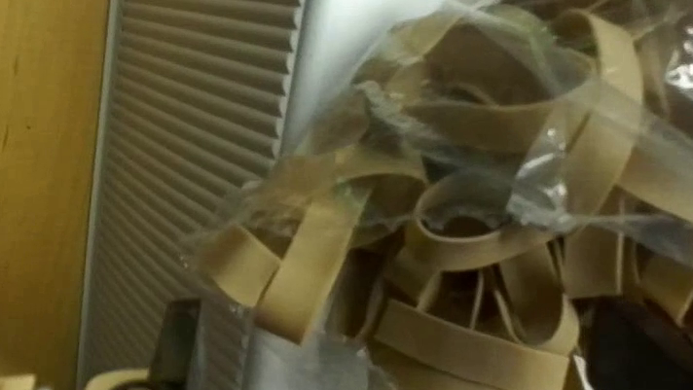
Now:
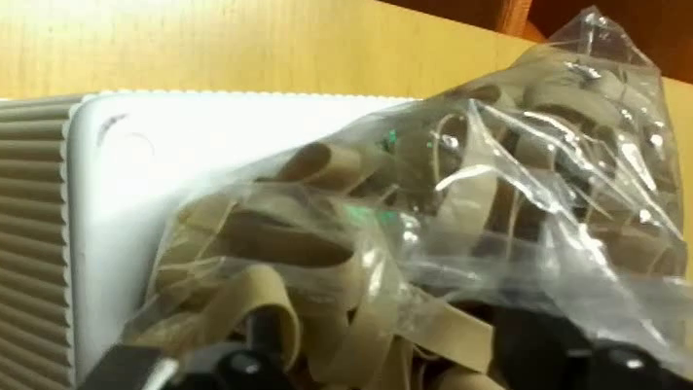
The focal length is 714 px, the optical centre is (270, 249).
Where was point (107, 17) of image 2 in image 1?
out of view
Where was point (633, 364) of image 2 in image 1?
on the gripper
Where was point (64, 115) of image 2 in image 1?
out of view
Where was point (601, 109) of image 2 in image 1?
out of view
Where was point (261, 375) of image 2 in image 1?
on the gripper
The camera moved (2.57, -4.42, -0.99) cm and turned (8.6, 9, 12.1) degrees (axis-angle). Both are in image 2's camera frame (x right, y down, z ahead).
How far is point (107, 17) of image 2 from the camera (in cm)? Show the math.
Match in image 1: out of view, so can't triangulate
Depth ≈ 37.0 cm
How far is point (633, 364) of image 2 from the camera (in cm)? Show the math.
Match in image 1: it moves with the camera, so can't triangulate
Depth ≈ 12.7 cm
